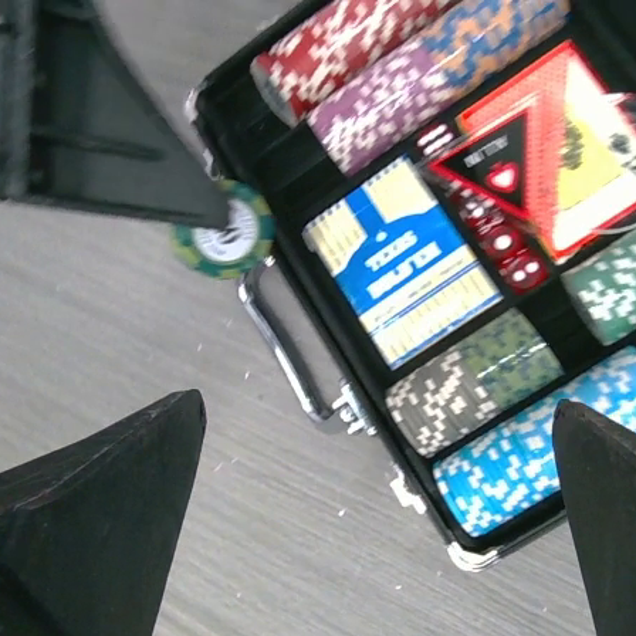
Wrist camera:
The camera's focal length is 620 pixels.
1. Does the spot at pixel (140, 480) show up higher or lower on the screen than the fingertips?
lower
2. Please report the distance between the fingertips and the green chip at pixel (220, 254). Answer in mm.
approx. 134mm
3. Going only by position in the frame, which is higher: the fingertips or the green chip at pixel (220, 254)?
the green chip at pixel (220, 254)
